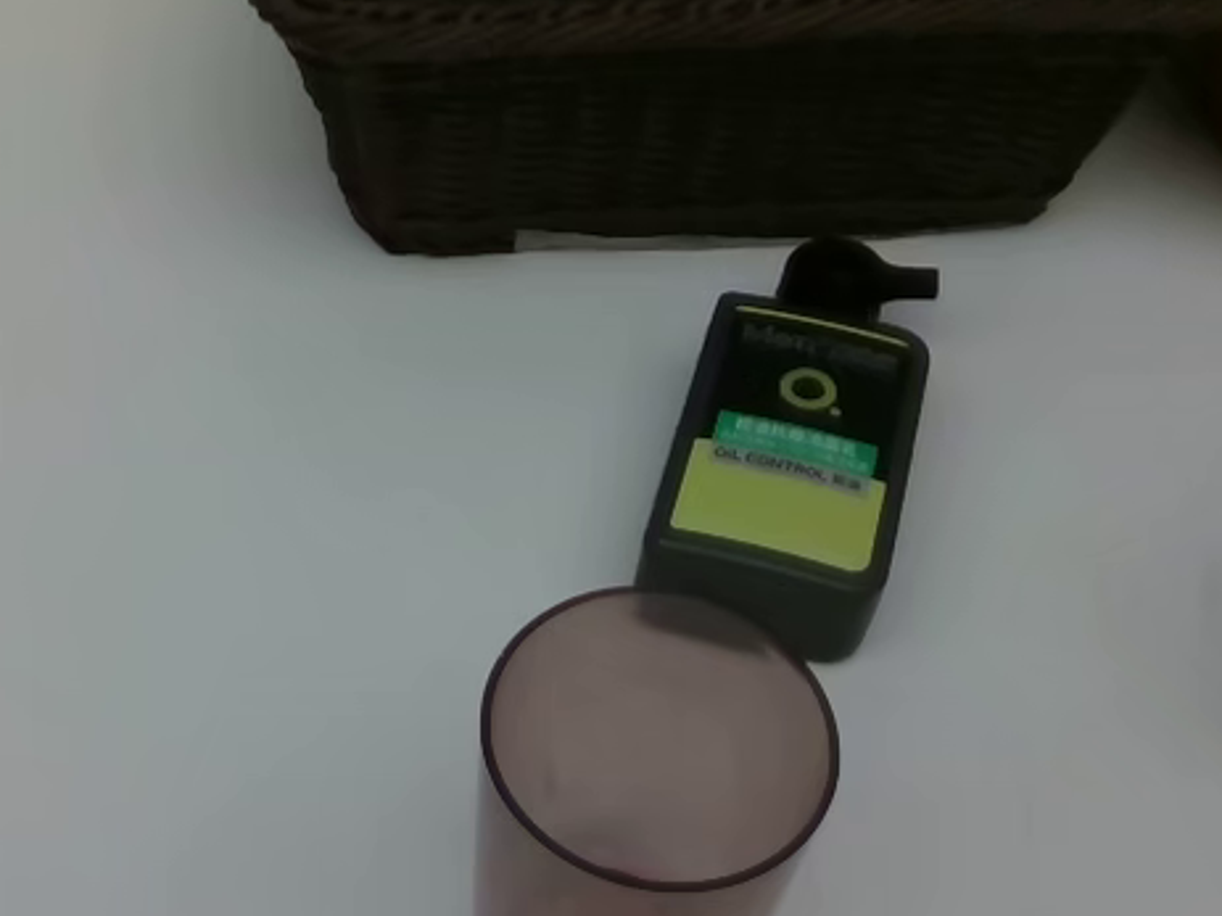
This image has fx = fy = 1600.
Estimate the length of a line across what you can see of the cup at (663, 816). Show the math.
Actual span ≈ 6.4 cm
Opposite edges: (481, 811), (819, 821)
Span in the image = √((819 − 481)² + (821 − 811)²) = 338 px
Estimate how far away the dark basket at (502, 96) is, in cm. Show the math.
Actual span ≈ 24.6 cm
Opposite edges: (318, 105), (1123, 105)
Span in the image = 1123 − 318 = 805 px
Depth = focal length × actual span ÷ span in the image = 1600 × 24.6 ÷ 805 = 48.9 cm
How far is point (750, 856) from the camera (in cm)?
33.0
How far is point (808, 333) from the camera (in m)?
0.464
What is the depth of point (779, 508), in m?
0.426
